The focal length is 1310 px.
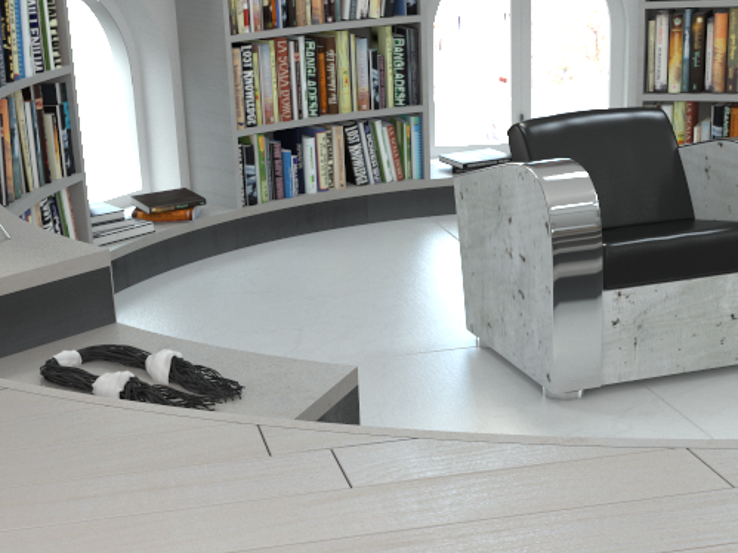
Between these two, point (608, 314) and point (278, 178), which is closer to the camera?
point (608, 314)

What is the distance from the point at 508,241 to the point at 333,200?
2050 millimetres

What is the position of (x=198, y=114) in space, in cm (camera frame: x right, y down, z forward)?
(-74, -70, 568)

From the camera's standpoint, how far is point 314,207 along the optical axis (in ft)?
19.2

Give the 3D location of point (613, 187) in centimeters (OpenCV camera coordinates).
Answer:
(75, -28, 419)

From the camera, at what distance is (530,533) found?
60.0 inches

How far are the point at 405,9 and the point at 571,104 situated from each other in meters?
27.0

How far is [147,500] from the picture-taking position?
5.37 ft

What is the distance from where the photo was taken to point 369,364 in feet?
13.7

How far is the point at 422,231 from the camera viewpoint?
19.1ft

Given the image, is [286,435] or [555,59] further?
[555,59]

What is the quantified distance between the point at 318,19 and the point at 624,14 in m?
1.50

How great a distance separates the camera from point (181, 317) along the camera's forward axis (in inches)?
186

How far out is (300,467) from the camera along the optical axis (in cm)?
172

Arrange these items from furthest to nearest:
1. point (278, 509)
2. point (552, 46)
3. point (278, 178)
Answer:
point (552, 46), point (278, 178), point (278, 509)

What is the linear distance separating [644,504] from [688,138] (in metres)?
4.57

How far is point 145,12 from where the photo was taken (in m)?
5.56

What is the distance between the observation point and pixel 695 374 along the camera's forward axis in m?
3.97

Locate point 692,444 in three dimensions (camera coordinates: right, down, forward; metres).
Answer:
(0.42, 0.22, 1.76)

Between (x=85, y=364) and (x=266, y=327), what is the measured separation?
1.91 m

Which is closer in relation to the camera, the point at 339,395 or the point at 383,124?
the point at 339,395

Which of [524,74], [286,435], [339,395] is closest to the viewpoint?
[286,435]

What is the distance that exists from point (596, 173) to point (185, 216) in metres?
1.91
